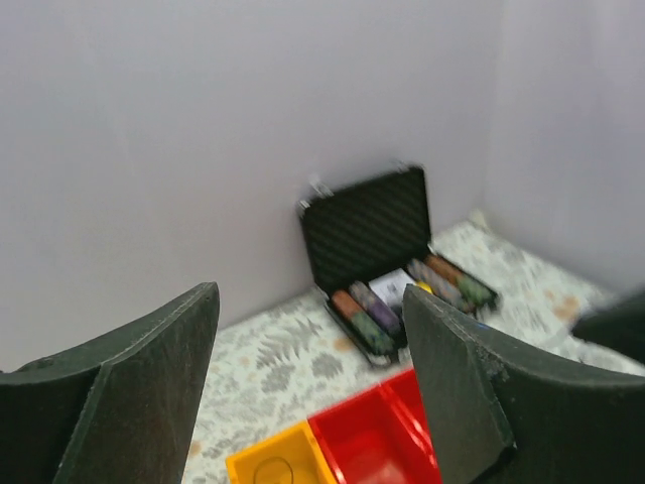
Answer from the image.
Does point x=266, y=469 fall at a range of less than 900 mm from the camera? Yes.
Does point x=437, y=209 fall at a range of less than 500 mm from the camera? No.
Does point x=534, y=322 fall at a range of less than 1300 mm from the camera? Yes.
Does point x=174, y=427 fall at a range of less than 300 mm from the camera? Yes.
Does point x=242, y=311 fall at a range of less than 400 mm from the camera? No.
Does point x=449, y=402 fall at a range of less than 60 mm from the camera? No.
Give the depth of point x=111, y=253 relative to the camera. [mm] 669 mm.
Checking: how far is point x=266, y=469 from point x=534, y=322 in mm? 551 mm.
